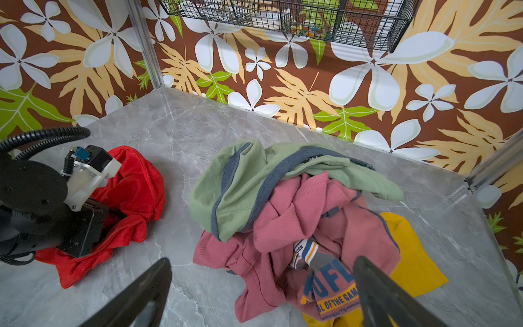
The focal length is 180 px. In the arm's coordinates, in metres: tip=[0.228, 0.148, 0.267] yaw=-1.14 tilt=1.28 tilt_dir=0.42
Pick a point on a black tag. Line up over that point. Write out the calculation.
Black tag: pixel (311, 159)
Where the gripper would land: below the picture
Error right in the picture ≈ 0.076 m
Error up in the picture ≈ 0.154 m
Picture right, in the arm's axes = (cos(yaw), sin(yaw)) = (cos(-1.14), sin(-1.14)) = (0.418, -0.909)
Picture up, in the arm's axes = (-sin(yaw), cos(yaw)) = (0.909, 0.418)
Move = error right × picture right + error up × picture up = 0.076 × (0.418, -0.909) + 0.154 × (0.909, 0.418) = (0.172, -0.005) m
Goal = tip + move = (0.228, 0.148) + (0.172, -0.005) = (0.400, 0.143) m
Length of the move = √(0.172² + (-0.005)²) = 0.172 m
Lined up before moving (within 0.02 m)? 0.172 ≥ 0.02, so no
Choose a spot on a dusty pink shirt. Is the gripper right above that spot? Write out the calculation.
Dusty pink shirt: pixel (297, 203)
Where the gripper would land: below the picture
Error right in the picture ≈ 0.050 m
Error up in the picture ≈ 0.097 m
Picture right, in the arm's axes = (cos(yaw), sin(yaw)) = (cos(-1.14), sin(-1.14)) = (0.418, -0.909)
Picture up, in the arm's axes = (-sin(yaw), cos(yaw)) = (0.909, 0.418)
Move = error right × picture right + error up × picture up = 0.050 × (0.418, -0.909) + 0.097 × (0.909, 0.418) = (0.109, -0.005) m
Goal = tip + move = (0.228, 0.148) + (0.109, -0.005) = (0.337, 0.143) m
Length of the move = √(0.109² + (-0.005)²) = 0.109 m
Lined up (within 0.02 m)? 0.109 ≥ 0.02, so no
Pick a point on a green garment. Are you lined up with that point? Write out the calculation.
Green garment: pixel (206, 187)
Where the gripper would land: below the picture
Error right in the picture ≈ -0.072 m
Error up in the picture ≈ 0.138 m
Picture right, in the arm's axes = (cos(yaw), sin(yaw)) = (cos(-1.14), sin(-1.14)) = (0.418, -0.909)
Picture up, in the arm's axes = (-sin(yaw), cos(yaw)) = (0.909, 0.418)
Move = error right × picture right + error up × picture up = -0.072 × (0.418, -0.909) + 0.138 × (0.909, 0.418) = (0.095, 0.123) m
Goal = tip + move = (0.228, 0.148) + (0.095, 0.123) = (0.323, 0.271) m
Length of the move = √(0.095² + 0.123²) = 0.155 m
Lined up (within 0.02 m)? 0.155 ≥ 0.02, so no
